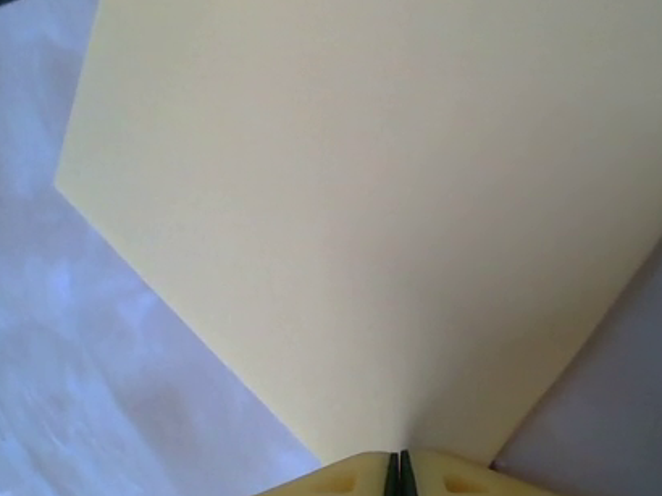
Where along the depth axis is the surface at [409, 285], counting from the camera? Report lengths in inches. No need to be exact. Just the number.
3
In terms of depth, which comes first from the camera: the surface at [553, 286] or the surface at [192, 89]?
surface at [553, 286]
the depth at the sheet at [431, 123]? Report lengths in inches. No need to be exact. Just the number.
3
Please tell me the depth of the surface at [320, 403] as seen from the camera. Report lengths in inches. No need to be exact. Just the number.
4
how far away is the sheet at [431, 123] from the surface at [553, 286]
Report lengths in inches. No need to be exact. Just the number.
1
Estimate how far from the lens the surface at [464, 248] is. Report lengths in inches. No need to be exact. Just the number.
3
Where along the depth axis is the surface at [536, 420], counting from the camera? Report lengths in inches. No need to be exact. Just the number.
3
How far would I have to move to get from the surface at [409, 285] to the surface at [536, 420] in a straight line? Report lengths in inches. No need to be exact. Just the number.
1
